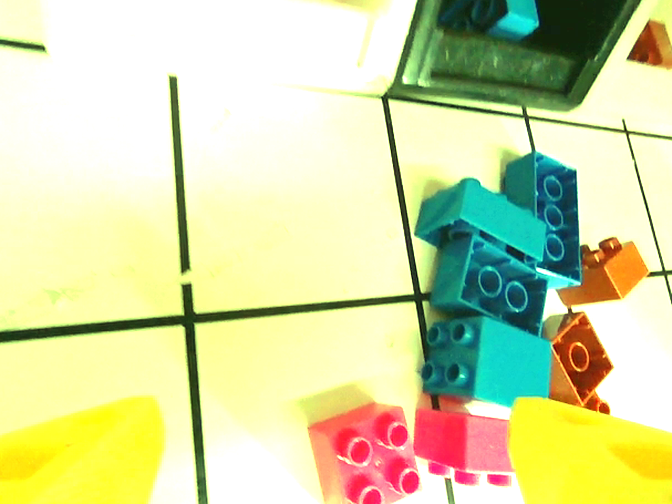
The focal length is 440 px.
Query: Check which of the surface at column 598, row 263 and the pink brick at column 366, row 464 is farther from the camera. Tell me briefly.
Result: Looks like the surface at column 598, row 263.
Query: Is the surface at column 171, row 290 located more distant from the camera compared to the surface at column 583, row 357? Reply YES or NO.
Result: NO
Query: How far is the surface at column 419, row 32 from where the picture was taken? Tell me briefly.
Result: 16.9 centimetres, roughly.
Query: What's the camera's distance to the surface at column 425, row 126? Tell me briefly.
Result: Approximately 22.4 centimetres.
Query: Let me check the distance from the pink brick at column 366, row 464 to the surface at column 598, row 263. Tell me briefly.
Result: About 15.4 centimetres, straight-line.
